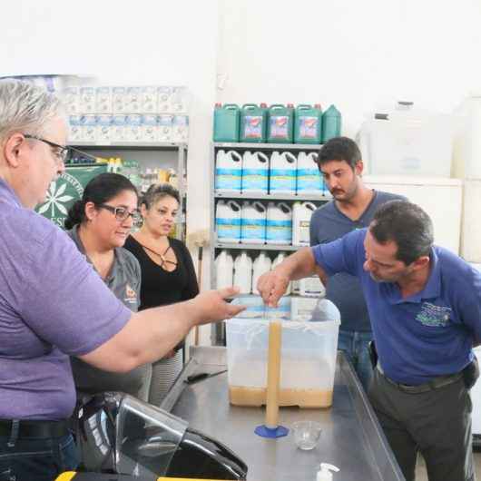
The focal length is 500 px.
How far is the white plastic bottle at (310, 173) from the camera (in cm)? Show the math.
Edge pixels: (310, 152), (310, 195)
Actual size ≈ 33.0 cm
Size in pixels = 195 - 152 = 43 px
Depth = focal length · actual size / size in pixels = 500 · 33.0 / 43 = 383.7 cm
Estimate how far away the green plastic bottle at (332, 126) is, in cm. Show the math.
Edge pixels: (331, 105), (330, 139)
Actual size ≈ 26.1 cm
Size in pixels = √((331 - 330)² + (139 - 105)²) = 34 px
Depth = focal length · actual size / size in pixels = 500 · 26.1 / 34 = 383.8 cm
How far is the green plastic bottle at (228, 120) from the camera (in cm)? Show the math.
Edge pixels: (226, 104), (226, 142)
Actual size ≈ 29.3 cm
Size in pixels = 142 - 104 = 38 px
Depth = focal length · actual size / size in pixels = 500 · 29.3 / 38 = 385.5 cm
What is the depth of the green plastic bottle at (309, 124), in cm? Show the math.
Edge pixels: (308, 104), (308, 144)
Actual size ≈ 29.8 cm
Size in pixels = 144 - 104 = 40 px
Depth = focal length · actual size / size in pixels = 500 · 29.8 / 40 = 372.5 cm
